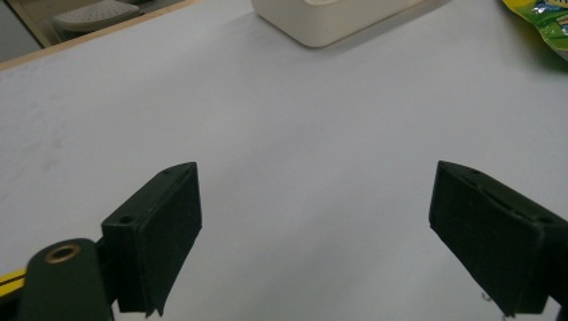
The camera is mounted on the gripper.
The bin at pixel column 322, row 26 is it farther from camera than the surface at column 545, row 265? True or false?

True.

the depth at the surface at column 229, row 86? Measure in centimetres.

Close to 26.9 centimetres.

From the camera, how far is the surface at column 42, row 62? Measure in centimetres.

The surface at column 42, row 62 sits about 31.9 centimetres away.

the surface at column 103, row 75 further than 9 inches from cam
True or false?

True.

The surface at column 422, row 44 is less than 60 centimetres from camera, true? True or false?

True.

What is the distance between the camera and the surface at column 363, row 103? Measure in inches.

Close to 9.5 inches.

